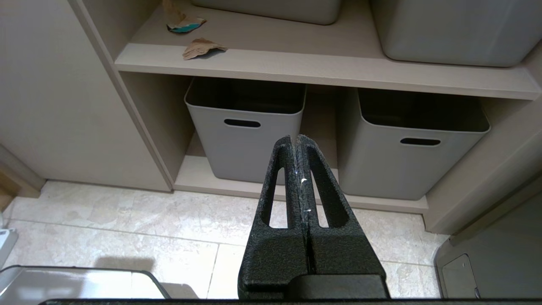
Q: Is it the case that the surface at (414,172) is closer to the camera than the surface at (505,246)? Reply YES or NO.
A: NO
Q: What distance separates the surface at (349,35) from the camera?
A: 52.7 cm
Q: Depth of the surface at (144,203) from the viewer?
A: 78.6 cm
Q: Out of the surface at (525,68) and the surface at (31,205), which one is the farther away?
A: the surface at (31,205)
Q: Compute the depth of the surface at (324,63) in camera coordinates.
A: 47.1 cm
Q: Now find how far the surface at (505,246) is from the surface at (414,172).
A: 21.6 cm
